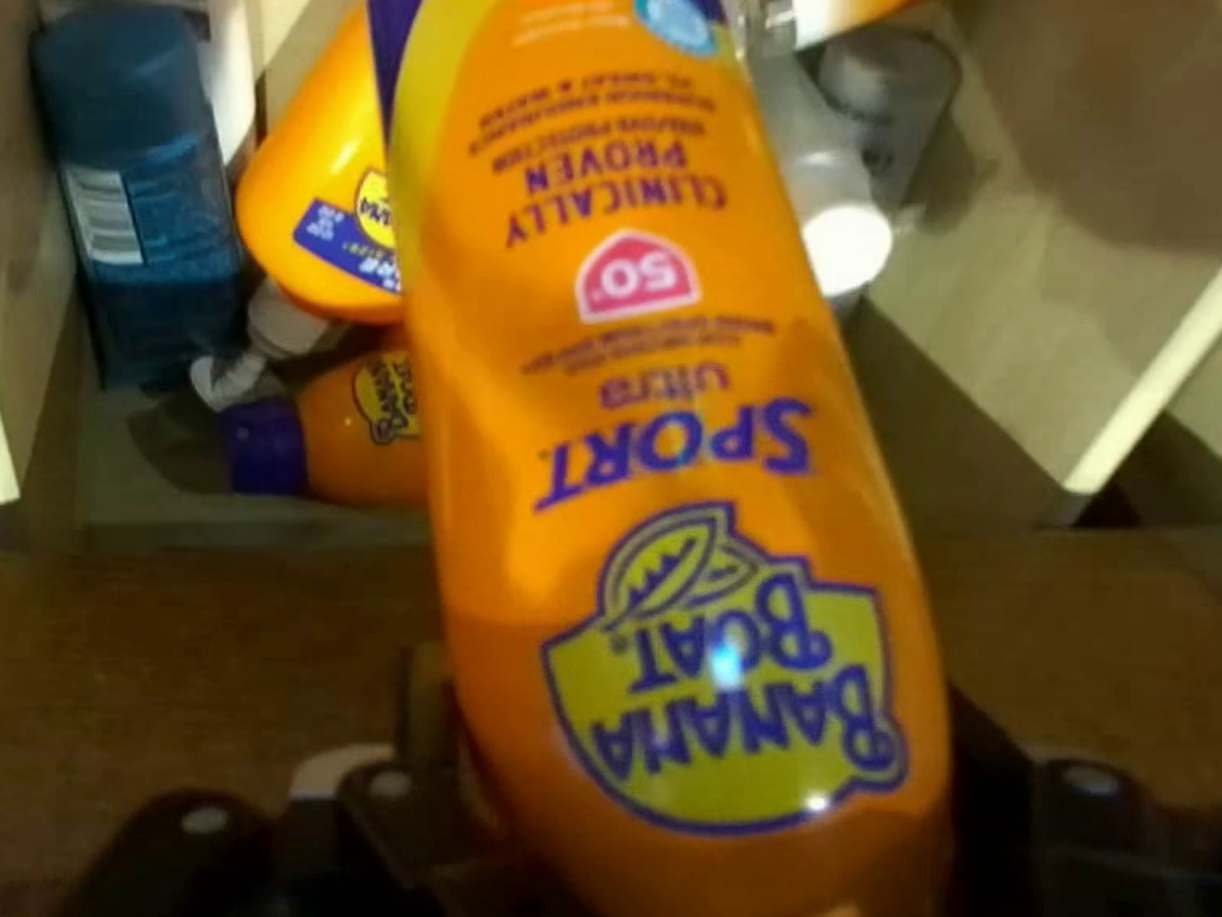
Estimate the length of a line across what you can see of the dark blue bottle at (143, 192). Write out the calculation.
Actual span ≈ 4.8 cm
Endpoints: (65, 206), (226, 178)
Span in pixels = sqrt((226 - 65)^2 + (206 - 178)^2) = 163 px
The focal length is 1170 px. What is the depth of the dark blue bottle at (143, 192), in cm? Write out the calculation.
Distance = focal length * actual span / span in pixels = 1170 * 4.8 / 163 = 34.5 cm
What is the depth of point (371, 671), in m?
0.248
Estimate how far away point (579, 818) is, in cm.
12.9
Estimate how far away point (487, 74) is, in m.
0.160
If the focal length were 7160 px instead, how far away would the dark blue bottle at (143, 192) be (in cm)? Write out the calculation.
Distance = focal length * actual span / span in pixels = 7160 * 4.8 / 163 = 210.8 cm
